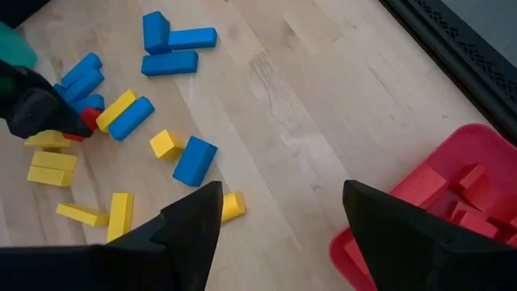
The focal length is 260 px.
Q: Are my finger tips less than 800 mm off from the yellow block located at (128,97)?
A: Yes
Q: Are my finger tips less than 710 mm off from the long blue block located at (176,61)?
A: Yes
